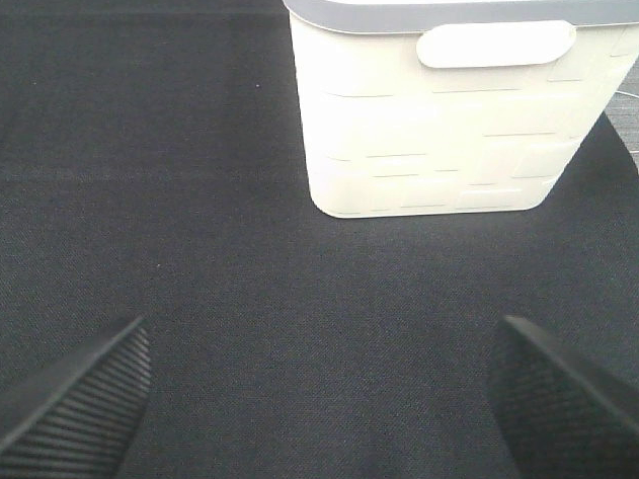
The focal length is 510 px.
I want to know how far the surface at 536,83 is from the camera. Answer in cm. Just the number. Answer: 32.7
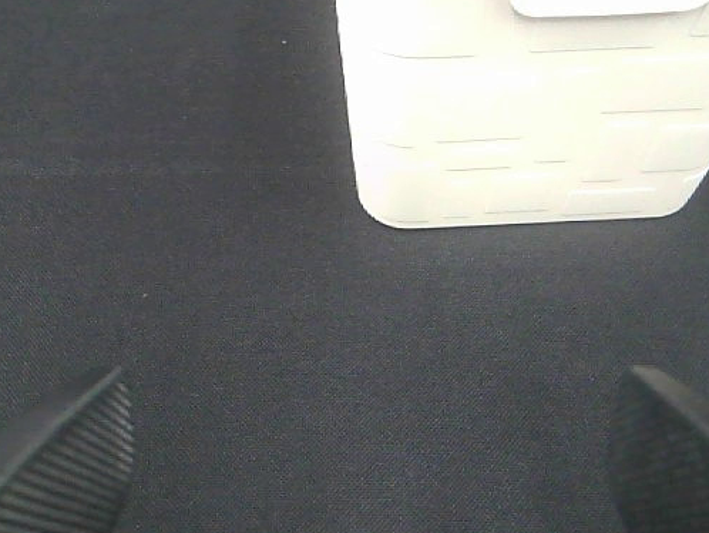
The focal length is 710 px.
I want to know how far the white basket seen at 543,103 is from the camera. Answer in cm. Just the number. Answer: 35.4
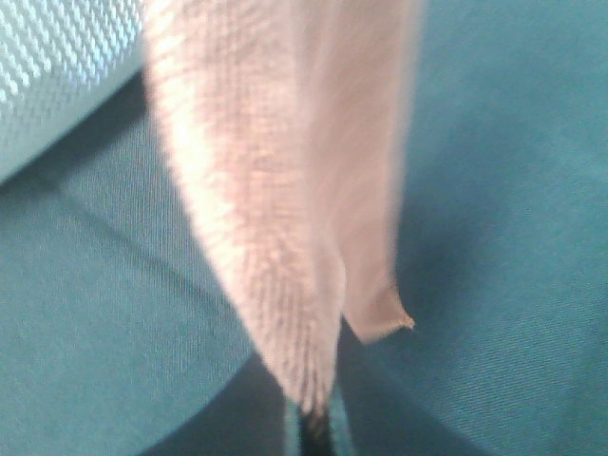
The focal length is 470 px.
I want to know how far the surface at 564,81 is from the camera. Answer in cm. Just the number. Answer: 46.1
